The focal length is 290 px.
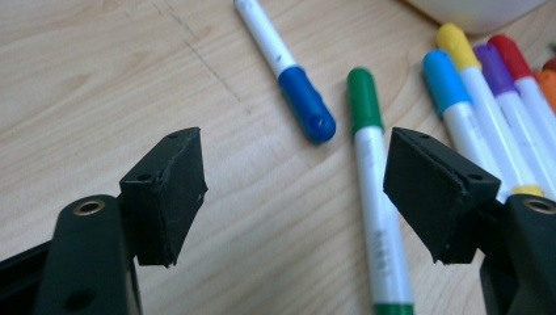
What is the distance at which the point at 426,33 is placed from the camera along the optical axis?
0.708 ft

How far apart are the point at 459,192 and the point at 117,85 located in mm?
175

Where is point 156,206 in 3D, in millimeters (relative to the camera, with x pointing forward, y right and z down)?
(70, -30, 12)

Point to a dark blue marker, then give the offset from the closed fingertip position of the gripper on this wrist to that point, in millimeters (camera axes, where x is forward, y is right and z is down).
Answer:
(285,68), offset (62, 0, -48)

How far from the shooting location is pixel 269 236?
0.418 ft

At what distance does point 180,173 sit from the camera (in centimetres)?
8.2

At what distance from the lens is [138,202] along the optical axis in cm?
7.0

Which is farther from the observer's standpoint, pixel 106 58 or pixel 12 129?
pixel 106 58

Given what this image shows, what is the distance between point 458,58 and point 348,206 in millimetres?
130

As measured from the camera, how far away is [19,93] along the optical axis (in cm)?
15.5

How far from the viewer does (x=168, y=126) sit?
153mm

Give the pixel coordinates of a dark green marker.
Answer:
(377, 197)

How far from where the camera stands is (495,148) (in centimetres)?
14.6

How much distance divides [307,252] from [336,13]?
181 mm

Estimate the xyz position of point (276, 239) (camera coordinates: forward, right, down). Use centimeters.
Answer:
(12.7, -0.1, 3.7)

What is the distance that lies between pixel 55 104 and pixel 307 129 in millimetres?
137

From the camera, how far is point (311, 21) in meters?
0.210

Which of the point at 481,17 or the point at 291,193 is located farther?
the point at 481,17

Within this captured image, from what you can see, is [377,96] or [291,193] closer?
[291,193]
